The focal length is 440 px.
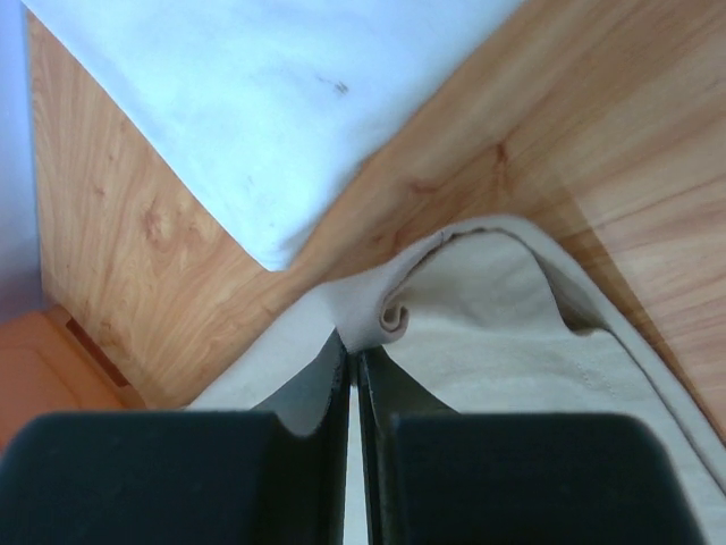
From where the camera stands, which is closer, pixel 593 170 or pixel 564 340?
pixel 593 170

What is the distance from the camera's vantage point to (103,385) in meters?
0.621

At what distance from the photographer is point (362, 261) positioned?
22.3 centimetres

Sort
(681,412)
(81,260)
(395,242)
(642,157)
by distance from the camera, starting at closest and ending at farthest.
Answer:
(642,157)
(681,412)
(395,242)
(81,260)

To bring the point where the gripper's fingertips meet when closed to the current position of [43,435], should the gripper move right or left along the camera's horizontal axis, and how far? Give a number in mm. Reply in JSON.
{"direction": "left", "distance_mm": 23}

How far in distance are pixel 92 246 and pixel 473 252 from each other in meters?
0.423

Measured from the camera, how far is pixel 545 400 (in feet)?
0.632

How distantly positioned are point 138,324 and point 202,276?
0.199 m

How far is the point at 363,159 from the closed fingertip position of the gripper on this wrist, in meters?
0.065

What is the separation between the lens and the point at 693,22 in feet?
0.356

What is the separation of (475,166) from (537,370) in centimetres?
9.2

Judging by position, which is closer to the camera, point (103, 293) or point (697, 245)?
point (697, 245)

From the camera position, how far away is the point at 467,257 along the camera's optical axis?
0.564 feet

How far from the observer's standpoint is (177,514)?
30 millimetres

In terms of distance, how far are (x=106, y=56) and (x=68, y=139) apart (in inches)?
5.86

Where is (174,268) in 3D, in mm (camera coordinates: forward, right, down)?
(357, -150, -2)

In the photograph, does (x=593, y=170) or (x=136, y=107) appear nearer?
(x=593, y=170)

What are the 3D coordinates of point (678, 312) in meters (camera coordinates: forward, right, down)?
(0.144, 0.107, 0.014)

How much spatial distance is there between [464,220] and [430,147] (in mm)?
32

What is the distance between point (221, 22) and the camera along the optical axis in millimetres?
173

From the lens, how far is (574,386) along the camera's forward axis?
18.0 cm

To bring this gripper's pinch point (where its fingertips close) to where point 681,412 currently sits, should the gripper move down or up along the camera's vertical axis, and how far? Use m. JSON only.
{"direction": "down", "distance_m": 0.031}

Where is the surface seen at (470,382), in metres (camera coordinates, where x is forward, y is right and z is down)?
(0.213, 0.054, 0.054)

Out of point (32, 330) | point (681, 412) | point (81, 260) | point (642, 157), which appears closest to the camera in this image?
point (642, 157)

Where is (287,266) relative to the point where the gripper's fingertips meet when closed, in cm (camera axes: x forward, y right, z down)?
(9.9, -3.9, -2.3)

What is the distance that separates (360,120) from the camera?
0.494ft

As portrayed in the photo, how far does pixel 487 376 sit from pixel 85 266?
1.541 feet
